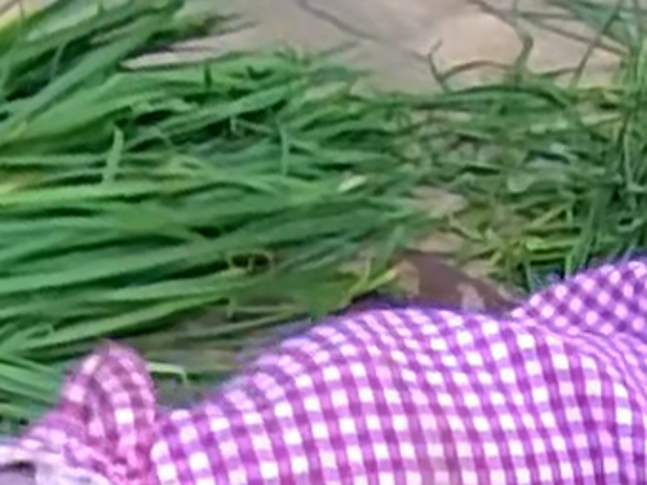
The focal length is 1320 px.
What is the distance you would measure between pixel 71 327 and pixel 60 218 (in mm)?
58

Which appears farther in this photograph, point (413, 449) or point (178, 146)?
point (178, 146)

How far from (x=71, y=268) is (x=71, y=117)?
0.332ft

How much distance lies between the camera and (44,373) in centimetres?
65.6

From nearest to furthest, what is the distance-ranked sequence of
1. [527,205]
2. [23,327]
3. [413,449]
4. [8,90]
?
[413,449] < [23,327] < [8,90] < [527,205]

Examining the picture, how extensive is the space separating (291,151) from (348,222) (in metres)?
0.052

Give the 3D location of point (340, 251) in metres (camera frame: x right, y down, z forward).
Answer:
(0.010, 0.005, 0.719)

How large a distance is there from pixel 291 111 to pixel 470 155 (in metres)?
0.370

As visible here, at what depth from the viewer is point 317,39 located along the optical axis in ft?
3.950

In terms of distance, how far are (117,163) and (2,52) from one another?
113 millimetres

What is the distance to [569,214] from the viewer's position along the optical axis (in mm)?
1010

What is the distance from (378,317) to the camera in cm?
30.5

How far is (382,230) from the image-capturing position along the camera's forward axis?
735mm

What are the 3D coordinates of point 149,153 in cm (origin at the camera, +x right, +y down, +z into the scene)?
(-9.0, -4.7, 72.1)

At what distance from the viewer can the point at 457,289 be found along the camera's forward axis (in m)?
0.704

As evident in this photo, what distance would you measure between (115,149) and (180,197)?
4.3 cm

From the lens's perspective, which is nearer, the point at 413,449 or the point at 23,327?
the point at 413,449

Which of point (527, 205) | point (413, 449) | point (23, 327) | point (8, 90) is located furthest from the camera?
point (527, 205)

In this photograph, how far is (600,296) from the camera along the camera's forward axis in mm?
344

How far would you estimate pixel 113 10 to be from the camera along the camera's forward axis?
2.621 feet

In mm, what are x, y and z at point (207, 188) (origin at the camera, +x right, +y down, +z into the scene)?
(-60, -29, 714)

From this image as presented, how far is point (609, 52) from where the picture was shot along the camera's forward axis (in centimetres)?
118.1
